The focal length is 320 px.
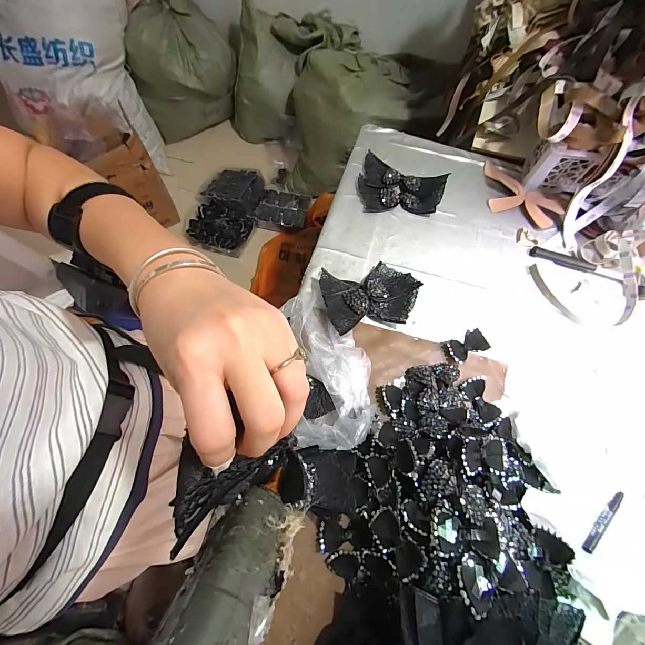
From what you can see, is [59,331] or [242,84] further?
[242,84]

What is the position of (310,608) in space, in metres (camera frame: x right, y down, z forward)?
(-0.020, 0.473, 0.524)

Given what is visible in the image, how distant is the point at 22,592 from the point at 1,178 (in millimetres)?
354

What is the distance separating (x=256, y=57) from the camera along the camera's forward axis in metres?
1.399

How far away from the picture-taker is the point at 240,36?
1422mm

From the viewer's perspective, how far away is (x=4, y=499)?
22.5 centimetres

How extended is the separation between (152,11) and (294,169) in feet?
2.694

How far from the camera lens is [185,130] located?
5.364 feet

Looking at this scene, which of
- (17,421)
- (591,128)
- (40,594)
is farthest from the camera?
(591,128)

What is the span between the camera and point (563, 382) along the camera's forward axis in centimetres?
64.5

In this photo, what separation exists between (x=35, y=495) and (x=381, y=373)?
0.525 meters

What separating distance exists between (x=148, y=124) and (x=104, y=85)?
0.228 m

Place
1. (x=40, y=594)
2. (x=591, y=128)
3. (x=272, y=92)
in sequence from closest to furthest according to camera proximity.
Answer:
(x=40, y=594), (x=591, y=128), (x=272, y=92)

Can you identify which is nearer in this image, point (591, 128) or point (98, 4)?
point (591, 128)

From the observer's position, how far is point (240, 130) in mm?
1652

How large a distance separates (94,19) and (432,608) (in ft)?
5.911

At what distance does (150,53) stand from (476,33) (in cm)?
123.8

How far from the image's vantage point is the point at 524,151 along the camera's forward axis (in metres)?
0.800

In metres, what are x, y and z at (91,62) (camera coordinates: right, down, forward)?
(-0.857, -0.967, 1.180)

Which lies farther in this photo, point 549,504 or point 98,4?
point 98,4

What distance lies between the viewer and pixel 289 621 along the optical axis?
1.703 ft

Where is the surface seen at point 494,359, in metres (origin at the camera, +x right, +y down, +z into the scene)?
(0.353, 0.075, 0.651)

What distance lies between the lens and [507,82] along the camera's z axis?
2.708 ft
